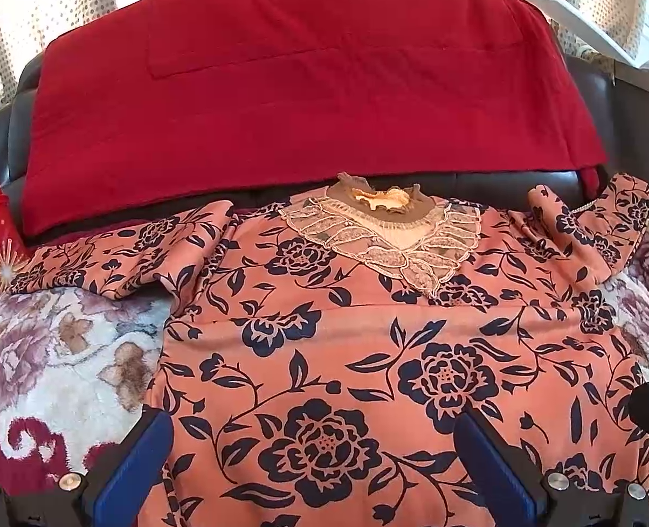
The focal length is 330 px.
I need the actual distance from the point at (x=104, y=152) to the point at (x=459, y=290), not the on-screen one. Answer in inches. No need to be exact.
~24in
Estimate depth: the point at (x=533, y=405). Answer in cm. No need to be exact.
~18cm
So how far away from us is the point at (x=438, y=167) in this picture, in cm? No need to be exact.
~51cm
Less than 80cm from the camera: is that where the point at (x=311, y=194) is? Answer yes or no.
yes
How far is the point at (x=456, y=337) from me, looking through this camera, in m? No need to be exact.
~0.24m
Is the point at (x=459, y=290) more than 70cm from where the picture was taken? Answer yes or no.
no
